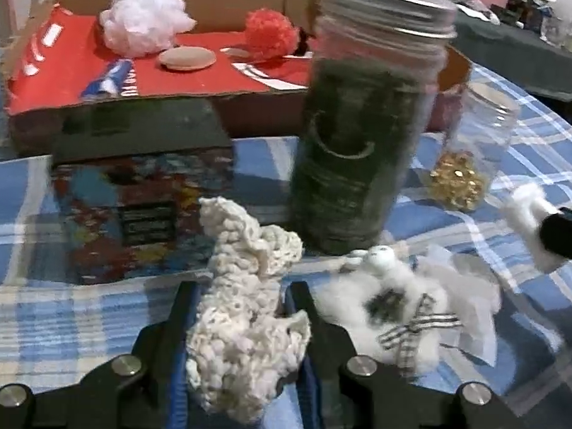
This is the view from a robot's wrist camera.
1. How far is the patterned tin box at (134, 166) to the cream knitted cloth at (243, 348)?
0.073 m
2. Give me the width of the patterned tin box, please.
0.066 m
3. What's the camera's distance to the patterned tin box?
0.130 m
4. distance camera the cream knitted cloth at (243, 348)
0.089 m
